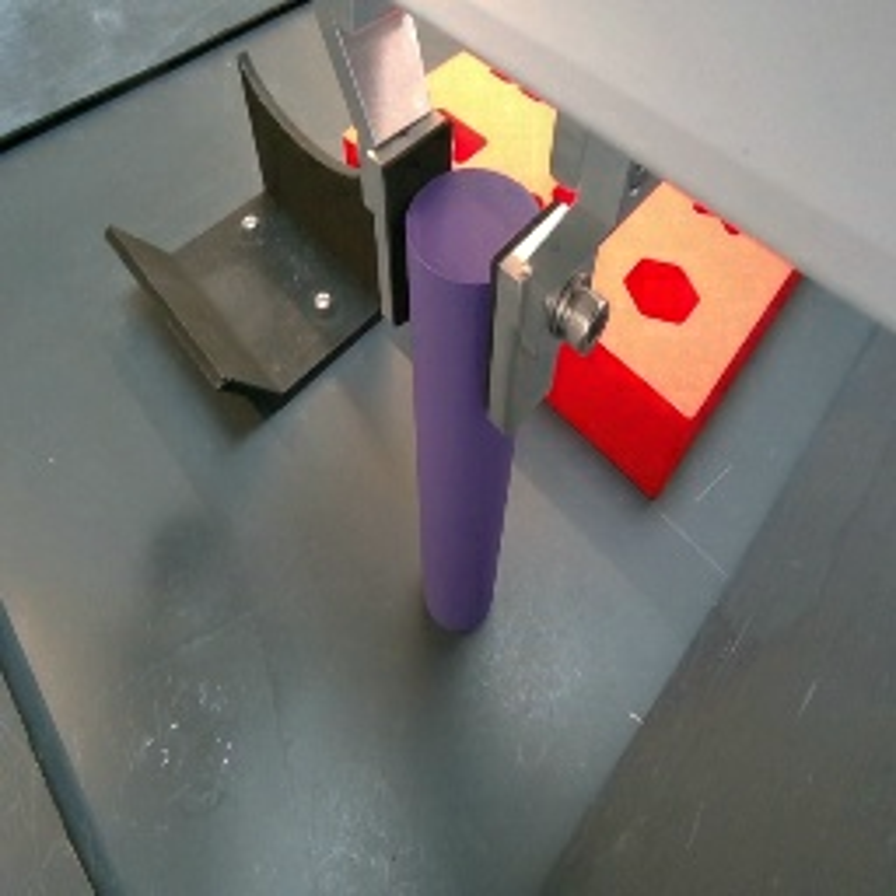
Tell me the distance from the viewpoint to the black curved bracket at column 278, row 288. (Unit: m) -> 0.323
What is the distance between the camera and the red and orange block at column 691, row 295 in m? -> 0.267
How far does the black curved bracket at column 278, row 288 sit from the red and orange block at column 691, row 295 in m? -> 0.226
